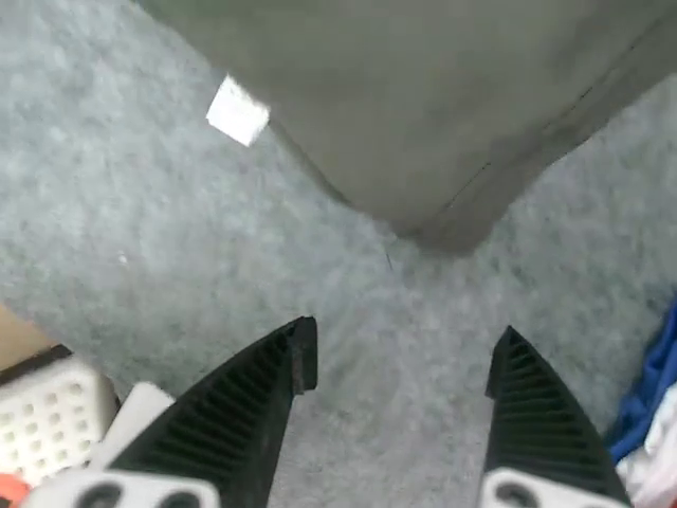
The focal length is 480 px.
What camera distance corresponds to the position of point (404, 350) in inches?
7.13

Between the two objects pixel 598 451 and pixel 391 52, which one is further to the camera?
pixel 391 52

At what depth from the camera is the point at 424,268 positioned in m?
0.17

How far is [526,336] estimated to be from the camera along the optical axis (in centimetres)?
17.9

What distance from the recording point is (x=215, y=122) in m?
0.15

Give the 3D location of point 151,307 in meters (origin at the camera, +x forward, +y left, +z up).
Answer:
(0.171, 0.070, -0.019)

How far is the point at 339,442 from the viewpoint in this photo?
19.6 cm

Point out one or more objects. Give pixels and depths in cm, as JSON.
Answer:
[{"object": "white label", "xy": [238, 109], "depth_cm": 14.7}]

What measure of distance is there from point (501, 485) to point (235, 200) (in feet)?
0.38

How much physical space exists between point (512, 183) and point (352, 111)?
2.25 inches

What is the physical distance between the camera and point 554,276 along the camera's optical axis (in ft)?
0.56

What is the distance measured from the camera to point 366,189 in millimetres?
157

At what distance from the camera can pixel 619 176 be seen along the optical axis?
6.14 inches

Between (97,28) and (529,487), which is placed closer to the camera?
(529,487)

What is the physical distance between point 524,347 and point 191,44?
12.4 centimetres

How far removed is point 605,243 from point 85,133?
0.17 m

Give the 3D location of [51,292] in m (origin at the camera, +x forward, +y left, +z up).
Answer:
(0.169, 0.105, -0.013)

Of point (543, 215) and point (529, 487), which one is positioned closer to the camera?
point (529, 487)
